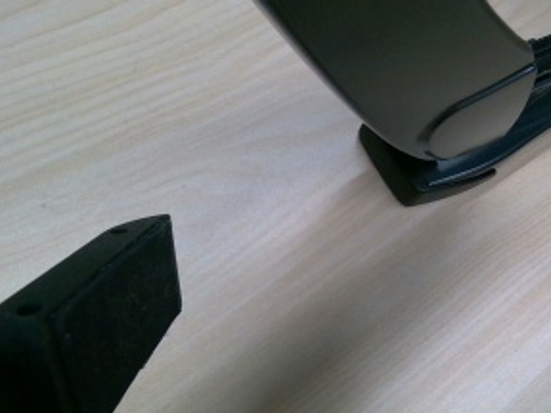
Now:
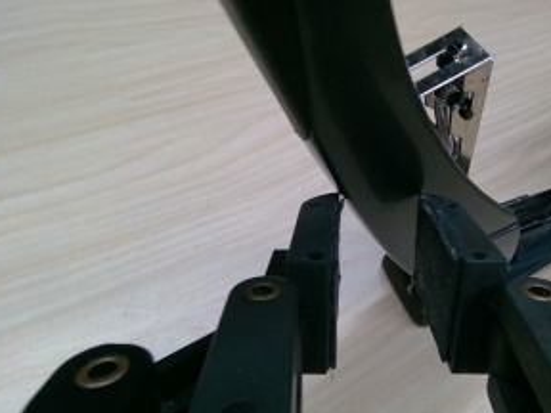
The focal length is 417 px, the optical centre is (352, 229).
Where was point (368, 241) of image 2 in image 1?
[339, 109]
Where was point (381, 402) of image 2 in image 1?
[361, 289]
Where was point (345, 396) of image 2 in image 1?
[320, 285]
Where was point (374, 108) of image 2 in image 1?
moved
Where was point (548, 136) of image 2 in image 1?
out of view
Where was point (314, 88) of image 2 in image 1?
moved
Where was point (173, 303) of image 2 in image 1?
[103, 190]
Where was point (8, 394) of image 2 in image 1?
out of view
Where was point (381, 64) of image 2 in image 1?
out of view
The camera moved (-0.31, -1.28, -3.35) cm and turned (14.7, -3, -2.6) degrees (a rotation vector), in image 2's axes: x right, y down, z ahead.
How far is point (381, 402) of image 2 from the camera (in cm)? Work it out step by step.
In image 1: (361, 289)
Lens distortion: small
Without the rotation = (361, 289) rotated by (-14.7, 3, 2.6) degrees = (379, 406)
Parallax in y = 406 − 402 = 4 px, too small to triangulate
Depth ≈ 19.2 cm
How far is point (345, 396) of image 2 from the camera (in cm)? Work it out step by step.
In image 1: (320, 285)
Lens distortion: small
Without the rotation = (320, 285) rotated by (-14.7, 3, 2.6) degrees = (335, 399)
Parallax in x = 335 − 345 = -10 px
Pixels from centre = 335 − 352 = -17 px
Depth = (focal length × move right − pixels from centre × move ahead) ÷ parallax = (417 × (-0.31) − (-17) × (-3.35)) ÷ (-10) = (-129.27 − 56.95) ÷ (-10) = -186.22 ÷ (-10) = 18.6 cm
